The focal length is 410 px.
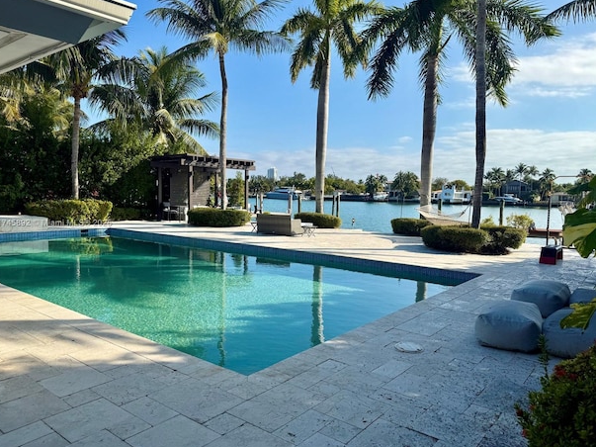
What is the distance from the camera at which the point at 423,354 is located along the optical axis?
404cm

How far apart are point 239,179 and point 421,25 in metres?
18.3

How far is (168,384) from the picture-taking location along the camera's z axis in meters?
3.32

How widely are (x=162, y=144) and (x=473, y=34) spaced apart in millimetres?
15517

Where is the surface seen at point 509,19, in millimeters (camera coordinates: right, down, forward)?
(6397, -6171, 12377)

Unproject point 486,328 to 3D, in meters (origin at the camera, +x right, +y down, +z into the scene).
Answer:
(1.96, 1.09, 4.24)

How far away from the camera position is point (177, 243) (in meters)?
13.4

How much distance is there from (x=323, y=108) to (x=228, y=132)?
4.75 m

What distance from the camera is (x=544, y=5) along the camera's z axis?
11.8 m

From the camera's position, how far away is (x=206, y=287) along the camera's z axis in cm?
825

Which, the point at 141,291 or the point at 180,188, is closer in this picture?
the point at 141,291

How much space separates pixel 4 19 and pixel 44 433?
260 cm

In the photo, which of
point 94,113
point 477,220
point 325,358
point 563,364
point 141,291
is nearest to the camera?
point 563,364

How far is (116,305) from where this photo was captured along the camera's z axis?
6.95 meters

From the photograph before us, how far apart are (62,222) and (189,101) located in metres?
10.6

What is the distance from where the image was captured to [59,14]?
266cm

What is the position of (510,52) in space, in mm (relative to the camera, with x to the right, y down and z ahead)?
(6584, -5281, 12680)

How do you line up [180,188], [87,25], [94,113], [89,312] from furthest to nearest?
[180,188], [94,113], [89,312], [87,25]

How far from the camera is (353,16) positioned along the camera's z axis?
1572 cm

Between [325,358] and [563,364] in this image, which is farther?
[325,358]

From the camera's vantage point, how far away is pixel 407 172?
7471 centimetres

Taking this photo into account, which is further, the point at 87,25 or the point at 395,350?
the point at 395,350

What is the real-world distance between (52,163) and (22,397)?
17.4 meters
